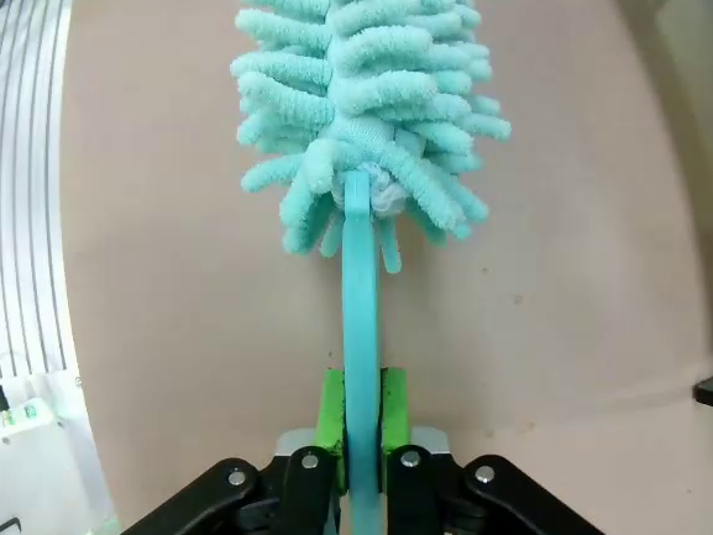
does point x=533, y=172 sit further than 15 cm away from the lens

Yes

Check if point x=531, y=298 is closer to camera than the duster at x=366, y=85.

No

Straight-line distance, the duster at x=366, y=85 to point x=531, y=298?

18.5 cm

Is point x=179, y=349 in excess of 20 cm from the lens?

Yes

Need depth of point x=596, y=237 from the camera.

25.2 cm

Tell me the distance from the viewpoint to point x=593, y=382.

24.4 cm

